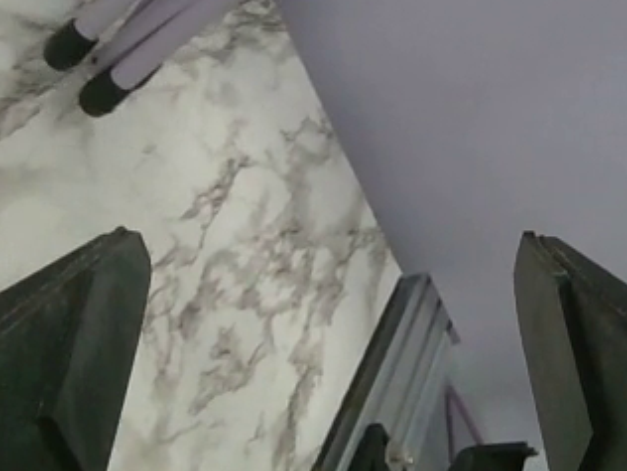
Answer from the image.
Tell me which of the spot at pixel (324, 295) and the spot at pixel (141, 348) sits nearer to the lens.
the spot at pixel (141, 348)
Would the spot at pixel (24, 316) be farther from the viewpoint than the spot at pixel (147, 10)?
no
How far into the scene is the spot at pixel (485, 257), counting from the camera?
approximately 78.9 centimeters
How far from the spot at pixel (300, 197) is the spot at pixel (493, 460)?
approximately 25.4 centimeters
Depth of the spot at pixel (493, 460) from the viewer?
approximately 54.8 centimeters
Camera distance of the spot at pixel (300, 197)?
approximately 65.5 centimeters
